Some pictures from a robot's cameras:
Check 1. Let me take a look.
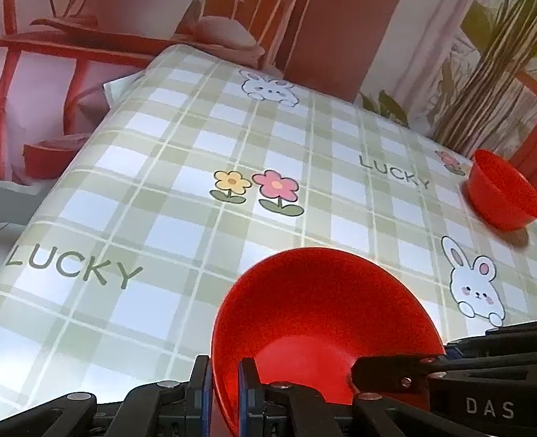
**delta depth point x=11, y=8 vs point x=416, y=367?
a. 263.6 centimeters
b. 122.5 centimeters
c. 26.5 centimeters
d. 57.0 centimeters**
c.

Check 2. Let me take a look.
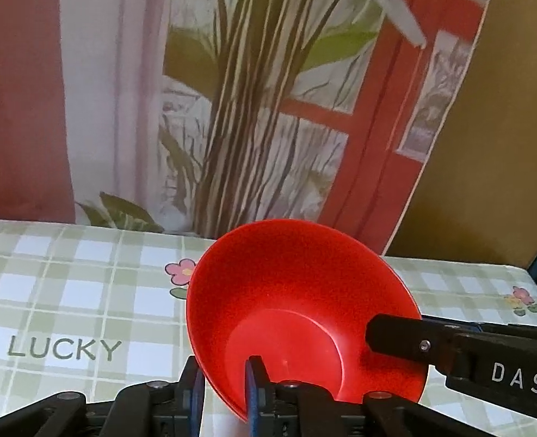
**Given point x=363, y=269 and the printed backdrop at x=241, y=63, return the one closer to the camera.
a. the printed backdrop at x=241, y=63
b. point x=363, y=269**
b.

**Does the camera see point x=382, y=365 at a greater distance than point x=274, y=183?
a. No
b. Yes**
a.

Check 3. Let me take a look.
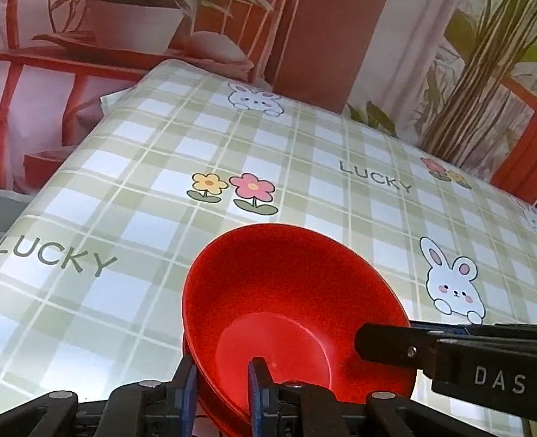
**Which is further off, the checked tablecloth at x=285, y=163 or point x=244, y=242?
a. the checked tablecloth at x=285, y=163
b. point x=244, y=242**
a.

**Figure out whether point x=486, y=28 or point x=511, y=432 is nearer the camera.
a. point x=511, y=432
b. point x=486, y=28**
a.

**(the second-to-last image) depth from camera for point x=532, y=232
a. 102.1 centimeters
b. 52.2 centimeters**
b.

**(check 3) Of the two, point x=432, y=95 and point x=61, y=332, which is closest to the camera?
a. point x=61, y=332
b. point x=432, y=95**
a.

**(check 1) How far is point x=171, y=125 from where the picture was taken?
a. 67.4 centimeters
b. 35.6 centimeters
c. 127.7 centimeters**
b.

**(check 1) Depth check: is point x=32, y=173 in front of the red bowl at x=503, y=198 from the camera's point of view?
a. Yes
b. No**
b.

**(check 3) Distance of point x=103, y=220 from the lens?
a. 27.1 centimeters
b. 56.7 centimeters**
a.

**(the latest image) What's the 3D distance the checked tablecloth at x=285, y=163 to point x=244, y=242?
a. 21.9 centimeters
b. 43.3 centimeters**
a.

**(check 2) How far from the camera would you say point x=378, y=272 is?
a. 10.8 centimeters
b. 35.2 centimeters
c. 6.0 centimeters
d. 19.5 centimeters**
d.

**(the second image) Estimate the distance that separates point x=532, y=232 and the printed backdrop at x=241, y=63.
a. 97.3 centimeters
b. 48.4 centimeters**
b.

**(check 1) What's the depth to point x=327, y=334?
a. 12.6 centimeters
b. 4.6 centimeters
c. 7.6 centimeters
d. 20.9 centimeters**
d.

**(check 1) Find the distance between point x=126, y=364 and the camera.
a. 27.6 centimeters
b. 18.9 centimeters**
b.

